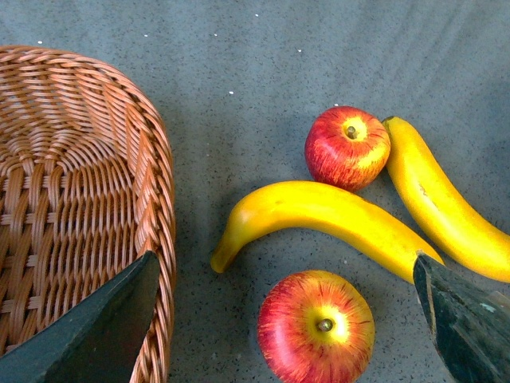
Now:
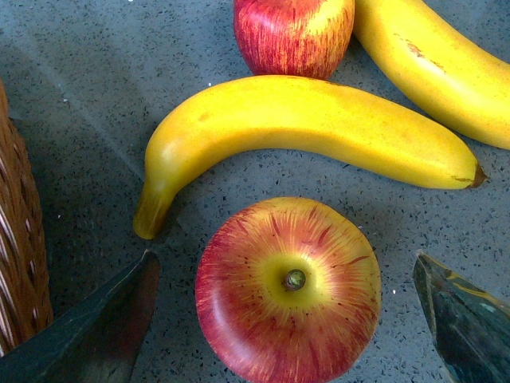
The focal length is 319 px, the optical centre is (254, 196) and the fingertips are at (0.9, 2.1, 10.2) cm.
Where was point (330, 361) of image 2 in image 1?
[339, 378]
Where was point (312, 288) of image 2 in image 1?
[336, 332]
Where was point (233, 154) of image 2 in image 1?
[286, 227]
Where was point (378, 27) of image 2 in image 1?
[400, 165]
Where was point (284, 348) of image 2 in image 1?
[315, 363]
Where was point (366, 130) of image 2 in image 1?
[380, 237]
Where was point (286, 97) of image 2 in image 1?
[334, 203]
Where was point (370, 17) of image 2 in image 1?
[397, 158]
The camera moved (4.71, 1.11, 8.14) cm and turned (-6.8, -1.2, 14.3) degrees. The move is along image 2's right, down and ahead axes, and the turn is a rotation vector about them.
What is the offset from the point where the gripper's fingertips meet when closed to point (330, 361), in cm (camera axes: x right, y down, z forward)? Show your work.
Same point in image 1: (339, 378)
Lens distortion: small
With the camera's turn undone = (339, 378) rotated by (6.8, 1.2, -14.3) degrees = (377, 307)
Disparity in y = 307 - 361 = -54 px
Pixels from centre = 307 - 196 = 111 px
Depth = (focal length × move down - pixels from centre × move ahead) / disparity = (319 × 1.11 - 111 × 8.14) / (-54) = (354.09 - 903.54) / (-54) = -549.45 / (-54) = 10.2 cm
Right of the camera = (x - centre x) × depth / focal length = (330 - 254) × 10.2 / 319 = 2.4 cm
Down from the camera = (y - centre y) × depth / focal length = (361 - 196) × 10.2 / 319 = 5.3 cm
Offset = (right, down, depth) - fingertips = (2.4, 5.3, 10.2) - (0.9, 2.1, 10.2) = (1.5, 3.2, 0.0) cm
Between the fingers? no
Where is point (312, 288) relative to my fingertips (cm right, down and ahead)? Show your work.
Same point in image 1: (336, 332)
Lens distortion: small
With the camera's turn undone = (336, 332) rotated by (6.8, 1.2, -14.3) degrees = (365, 266)
Disparity in x = 365 - 312 = 53 px
Pixels from centre = 365 - 254 = 111 px
Depth = (focal length × move right - pixels from centre × move ahead) / disparity = (319 × 4.71 - 111 × 8.14) / 53 = (1502.49 - 903.54) / 53 = 598.95 / 53 = 11.3 cm
Right of the camera = (x - centre x) × depth / focal length = (312 - 254) × 11.3 / 319 = 2.1 cm
Down from the camera = (y - centre y) × depth / focal length = (288 - 196) × 11.3 / 319 = 3.3 cm
Offset = (right, down, depth) - fingertips = (2.1, 3.3, 11.3) - (0.9, 2.1, 10.2) = (1.2, 1.2, 1.1) cm
Between the fingers? maybe
